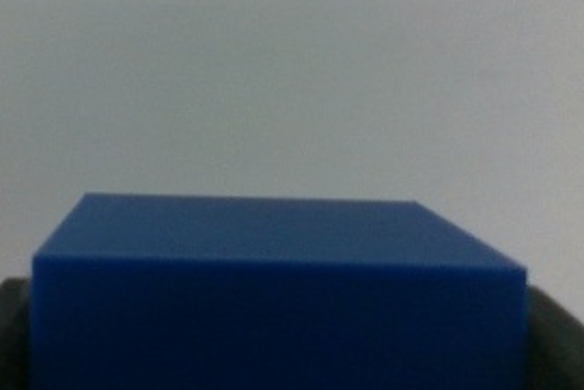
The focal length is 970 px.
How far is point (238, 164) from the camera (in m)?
0.317
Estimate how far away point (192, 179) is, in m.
0.316
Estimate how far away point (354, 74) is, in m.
0.326
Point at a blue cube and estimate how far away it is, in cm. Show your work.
Position in the image: (279, 339)
Endpoints: (31, 338), (524, 338)
Size in pixels = 524 - 31 = 493 px
Real size ≈ 5.3 cm
Depth = focal length · real size / size in pixels = 970 · 5.3 / 493 = 10.4 cm
